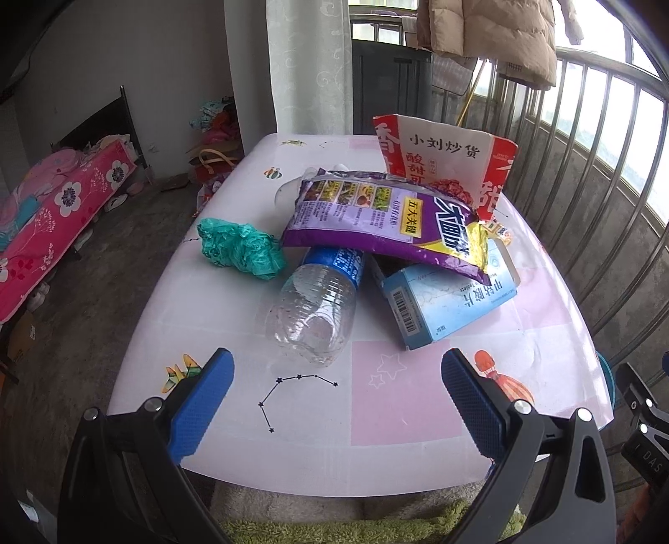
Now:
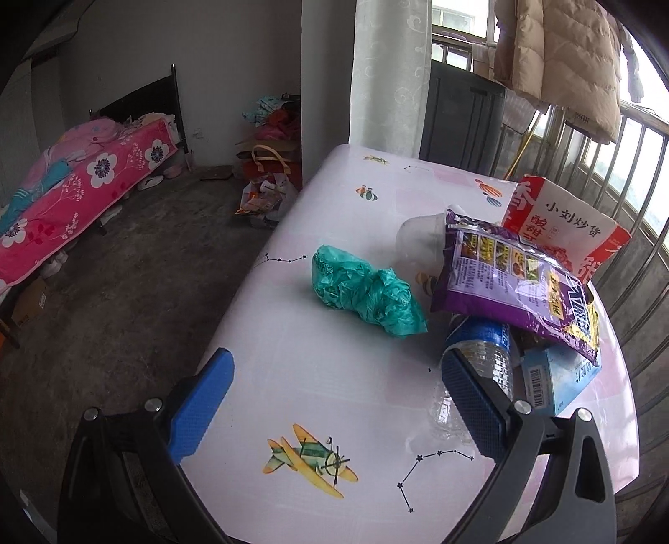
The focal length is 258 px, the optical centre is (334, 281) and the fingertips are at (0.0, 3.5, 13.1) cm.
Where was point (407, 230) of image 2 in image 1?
[282, 193]
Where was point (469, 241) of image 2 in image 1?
[316, 187]
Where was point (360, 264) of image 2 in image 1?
[231, 226]
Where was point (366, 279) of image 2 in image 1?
[233, 236]
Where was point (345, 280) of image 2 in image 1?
[222, 241]
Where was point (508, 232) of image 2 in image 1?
[384, 175]
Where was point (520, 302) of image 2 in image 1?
[356, 226]
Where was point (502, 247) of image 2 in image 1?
[349, 185]
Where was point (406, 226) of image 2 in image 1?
[281, 190]
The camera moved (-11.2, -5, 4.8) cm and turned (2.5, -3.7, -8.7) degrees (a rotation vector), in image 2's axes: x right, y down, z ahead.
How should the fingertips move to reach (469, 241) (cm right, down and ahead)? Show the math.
Same point in image 1: (316, 187)
Lens distortion: too large to triangulate
Depth ≈ 21.2 cm
Right of the camera ≈ 12.4 cm
Down from the camera ≈ -3.7 cm
From the fingertips = (right, down, depth) - fingertips = (12.4, -3.7, 21.2) - (0.0, 3.5, 13.1) = (12.4, -7.2, 8.1) cm
Between the fingers? no
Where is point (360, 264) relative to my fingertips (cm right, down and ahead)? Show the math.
Same point in image 1: (231, 226)
Lens distortion: too large to triangulate
Depth ≈ 22.9 cm
Right of the camera = (x - centre x) * depth / focal length = (360 - 334) * 22.9 / 258 = 2.3 cm
Down from the camera = (y - centre y) * depth / focal length = (264 - 281) * 22.9 / 258 = -1.5 cm
From the fingertips = (right, down, depth) - fingertips = (2.3, -1.5, 22.9) - (0.0, 3.5, 13.1) = (2.3, -5.0, 9.8) cm
Between the fingers? no
